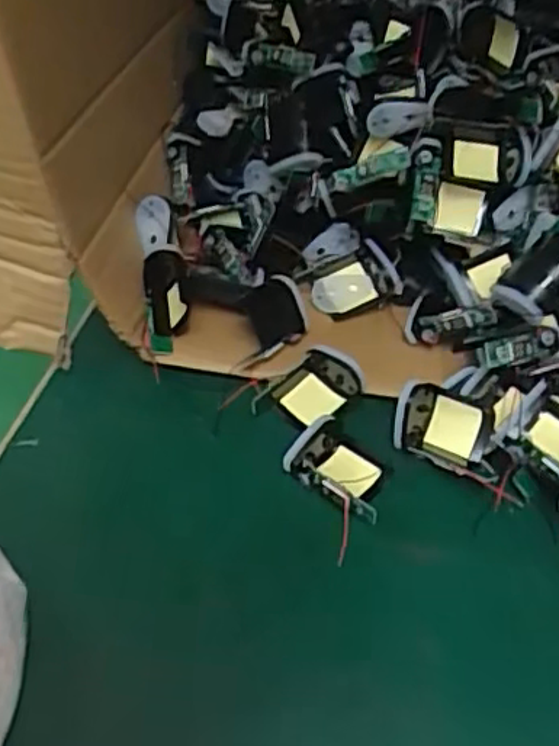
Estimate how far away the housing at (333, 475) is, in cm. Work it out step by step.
Edges: (284, 453), (376, 516)
Physical size: about 5.4 cm
Size in the image = sqrt((376 - 284)^2 + (516 - 453)^2) = 112 px
Focal length: about 810 px
Depth = focal length * physical size / size in the image = 810 * 5.4 / 112 = 39.1 cm
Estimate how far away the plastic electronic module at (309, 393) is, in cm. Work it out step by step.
Edges: (288, 417), (350, 358)
Physical size: about 4.5 cm
Size in the image = sqrt((350 - 288)^2 + (417 - 358)^2) = 86 px
Depth = focal length * physical size / size in the image = 810 * 4.5 / 86 = 42.4 cm
